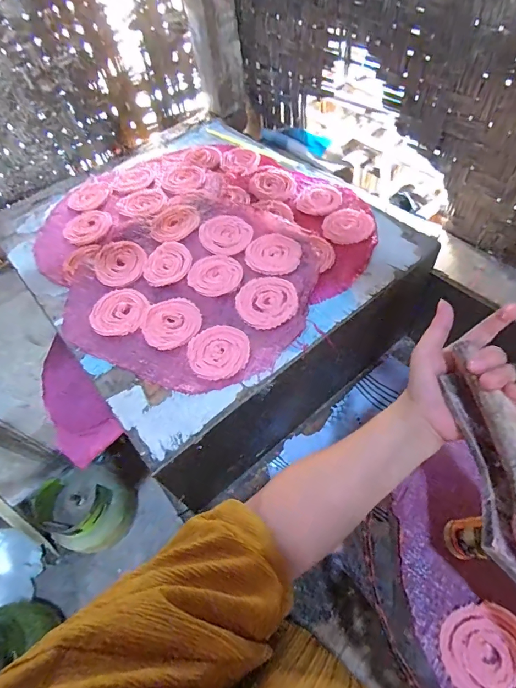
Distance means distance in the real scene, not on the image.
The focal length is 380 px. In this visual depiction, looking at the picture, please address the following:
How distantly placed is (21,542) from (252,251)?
4.420 feet

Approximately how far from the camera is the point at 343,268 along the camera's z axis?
0.570 m

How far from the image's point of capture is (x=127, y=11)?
2.762 feet

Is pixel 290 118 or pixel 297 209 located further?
pixel 290 118

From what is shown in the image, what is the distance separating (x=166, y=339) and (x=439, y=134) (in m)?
0.624

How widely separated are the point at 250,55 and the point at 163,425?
0.957m

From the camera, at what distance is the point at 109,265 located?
0.605 metres

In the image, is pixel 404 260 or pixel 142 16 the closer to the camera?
pixel 404 260

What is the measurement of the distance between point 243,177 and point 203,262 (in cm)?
22.6

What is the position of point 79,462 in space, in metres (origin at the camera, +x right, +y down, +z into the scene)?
(-0.316, 0.209, 0.671)

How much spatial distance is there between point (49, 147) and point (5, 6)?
0.858 feet

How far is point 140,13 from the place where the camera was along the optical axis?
85.4 cm

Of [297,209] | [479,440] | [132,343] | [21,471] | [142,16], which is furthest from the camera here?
[21,471]

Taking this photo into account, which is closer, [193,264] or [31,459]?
[193,264]

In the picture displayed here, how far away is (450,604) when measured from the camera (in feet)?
1.156

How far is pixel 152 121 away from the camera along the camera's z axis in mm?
1015

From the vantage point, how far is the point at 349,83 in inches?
42.29

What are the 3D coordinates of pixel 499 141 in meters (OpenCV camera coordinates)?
(0.399, -0.333, 0.624)

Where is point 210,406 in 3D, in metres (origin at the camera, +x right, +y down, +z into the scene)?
(-0.057, 0.076, 0.461)

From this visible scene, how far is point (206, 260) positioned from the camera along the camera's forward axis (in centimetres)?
58.4

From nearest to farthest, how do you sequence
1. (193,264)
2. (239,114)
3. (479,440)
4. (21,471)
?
(479,440) → (193,264) → (239,114) → (21,471)

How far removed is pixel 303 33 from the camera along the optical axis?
0.805 meters

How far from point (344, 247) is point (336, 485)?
0.376 metres
